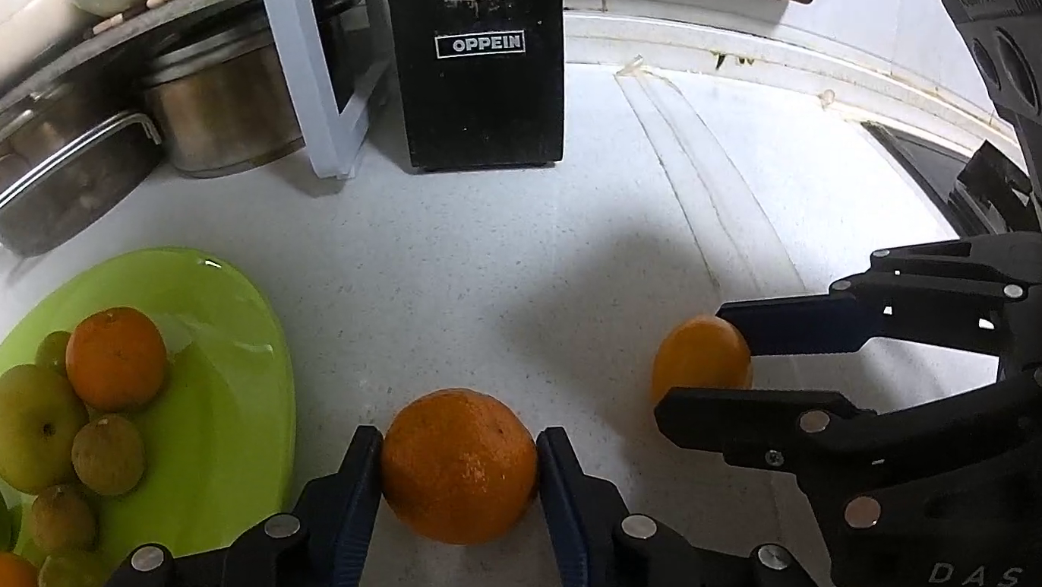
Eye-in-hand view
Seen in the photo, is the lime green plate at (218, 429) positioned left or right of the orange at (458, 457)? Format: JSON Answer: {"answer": "left"}
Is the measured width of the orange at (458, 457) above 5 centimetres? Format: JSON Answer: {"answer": false}
